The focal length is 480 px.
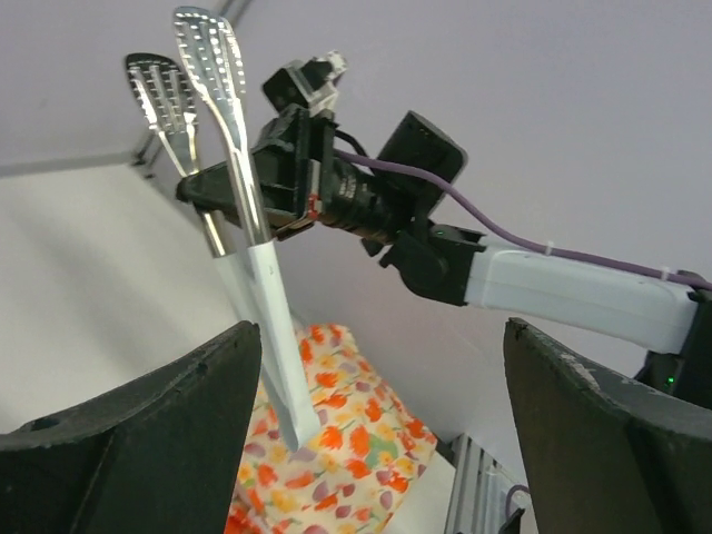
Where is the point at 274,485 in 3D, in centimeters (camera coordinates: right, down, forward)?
(-8.3, 22.5, 49.9)

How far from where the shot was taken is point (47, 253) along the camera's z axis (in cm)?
55.4

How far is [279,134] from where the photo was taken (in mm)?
375

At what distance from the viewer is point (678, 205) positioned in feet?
2.07

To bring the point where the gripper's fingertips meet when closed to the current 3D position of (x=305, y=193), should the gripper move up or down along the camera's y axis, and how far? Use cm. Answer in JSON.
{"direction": "up", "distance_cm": 7.4}

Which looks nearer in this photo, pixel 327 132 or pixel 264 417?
pixel 327 132

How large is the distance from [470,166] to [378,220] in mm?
322

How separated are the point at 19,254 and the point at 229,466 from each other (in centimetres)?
52.6

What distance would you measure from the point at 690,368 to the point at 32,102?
0.74 meters

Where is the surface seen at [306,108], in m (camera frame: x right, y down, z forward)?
(-0.042, -0.136, 0.416)

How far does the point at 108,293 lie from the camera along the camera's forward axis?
0.57 m

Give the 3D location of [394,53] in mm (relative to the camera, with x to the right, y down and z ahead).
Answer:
(56, -305, 686)

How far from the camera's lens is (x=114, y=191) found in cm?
69.9

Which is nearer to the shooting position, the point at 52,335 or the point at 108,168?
the point at 52,335

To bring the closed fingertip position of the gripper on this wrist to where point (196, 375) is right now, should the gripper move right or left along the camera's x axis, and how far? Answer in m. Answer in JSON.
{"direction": "left", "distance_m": 0.041}

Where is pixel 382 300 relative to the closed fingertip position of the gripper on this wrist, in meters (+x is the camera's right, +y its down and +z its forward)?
(0.037, 0.038, 0.656)

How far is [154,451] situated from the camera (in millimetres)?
81

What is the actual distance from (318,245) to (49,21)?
44.5cm

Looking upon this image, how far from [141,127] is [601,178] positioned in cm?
70.7

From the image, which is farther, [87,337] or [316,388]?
[316,388]

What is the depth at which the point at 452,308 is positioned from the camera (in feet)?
2.54

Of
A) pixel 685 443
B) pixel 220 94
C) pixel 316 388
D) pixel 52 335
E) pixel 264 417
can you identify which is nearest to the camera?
pixel 685 443

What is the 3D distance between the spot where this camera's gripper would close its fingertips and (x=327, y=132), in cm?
27.1

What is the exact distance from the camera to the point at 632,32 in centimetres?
59.1

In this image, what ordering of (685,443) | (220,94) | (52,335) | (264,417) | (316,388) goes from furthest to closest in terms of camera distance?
(316,388) > (264,417) > (52,335) > (220,94) > (685,443)

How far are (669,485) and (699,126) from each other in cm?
70.8

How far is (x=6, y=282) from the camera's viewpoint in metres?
0.50
